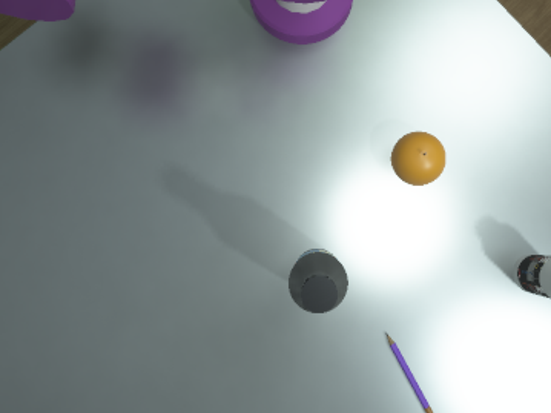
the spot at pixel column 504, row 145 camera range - 614 mm
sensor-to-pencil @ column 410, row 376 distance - 602 mm
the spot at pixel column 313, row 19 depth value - 609 mm
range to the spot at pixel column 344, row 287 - 476 mm
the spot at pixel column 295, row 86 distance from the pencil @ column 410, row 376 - 401 mm
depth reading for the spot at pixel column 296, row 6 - 596 mm
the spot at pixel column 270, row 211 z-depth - 636 mm
